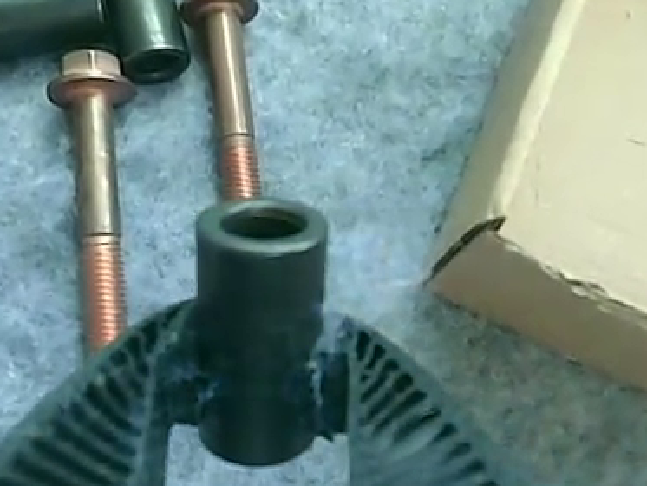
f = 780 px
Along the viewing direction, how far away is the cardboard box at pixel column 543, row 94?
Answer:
15.2 cm.
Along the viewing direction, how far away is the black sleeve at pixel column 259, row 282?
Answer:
10.4 cm.
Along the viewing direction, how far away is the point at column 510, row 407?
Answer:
18.7 cm.
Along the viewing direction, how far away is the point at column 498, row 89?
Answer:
20.0 cm.
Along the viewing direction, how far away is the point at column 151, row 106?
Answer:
19.8 cm.
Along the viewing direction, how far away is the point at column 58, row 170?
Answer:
18.9 cm.
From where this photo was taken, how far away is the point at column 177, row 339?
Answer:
11.3 cm.
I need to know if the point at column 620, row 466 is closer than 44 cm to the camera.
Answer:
Yes.
